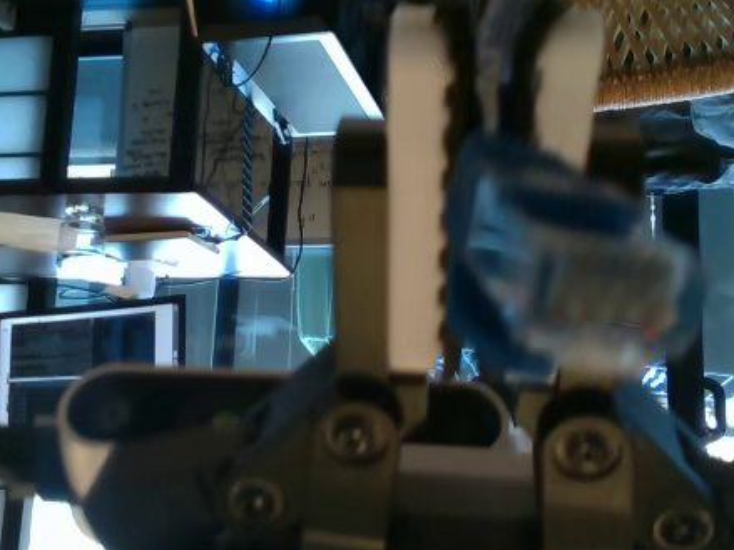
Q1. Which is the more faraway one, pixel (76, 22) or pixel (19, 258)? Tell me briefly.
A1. Pixel (76, 22), by depth.

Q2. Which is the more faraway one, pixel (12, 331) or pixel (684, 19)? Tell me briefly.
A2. Pixel (12, 331), by depth.

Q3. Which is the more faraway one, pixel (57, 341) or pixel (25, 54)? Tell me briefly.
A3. Pixel (25, 54), by depth.

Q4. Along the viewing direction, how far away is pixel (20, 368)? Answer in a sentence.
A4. The depth is 1.99 m.

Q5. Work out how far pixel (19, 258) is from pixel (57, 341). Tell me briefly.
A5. Roughly 0.18 m in a straight line.

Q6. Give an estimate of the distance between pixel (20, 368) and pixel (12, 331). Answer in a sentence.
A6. That's roughly 0.08 m.

